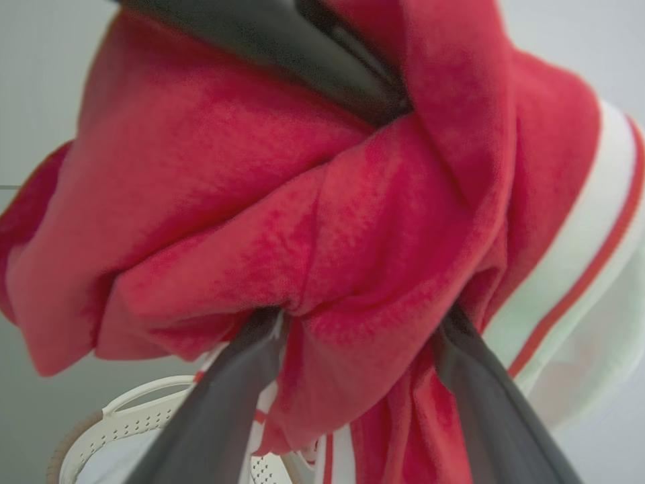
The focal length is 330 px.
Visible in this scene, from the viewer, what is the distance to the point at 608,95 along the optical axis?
0.438m

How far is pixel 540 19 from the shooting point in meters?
0.516

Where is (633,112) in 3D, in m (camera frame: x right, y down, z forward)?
(0.437, -0.187, 0.413)

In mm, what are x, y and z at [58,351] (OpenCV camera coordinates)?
(-76, 31, 98)

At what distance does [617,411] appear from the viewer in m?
0.418

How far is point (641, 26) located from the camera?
40.2 centimetres

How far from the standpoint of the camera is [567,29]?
482mm

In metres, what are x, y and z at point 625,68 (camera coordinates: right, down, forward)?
(0.429, -0.252, 0.419)

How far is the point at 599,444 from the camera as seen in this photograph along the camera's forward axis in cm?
43.5

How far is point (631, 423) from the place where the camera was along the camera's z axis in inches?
15.81

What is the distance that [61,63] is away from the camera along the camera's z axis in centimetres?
56.0

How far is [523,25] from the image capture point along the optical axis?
543 millimetres
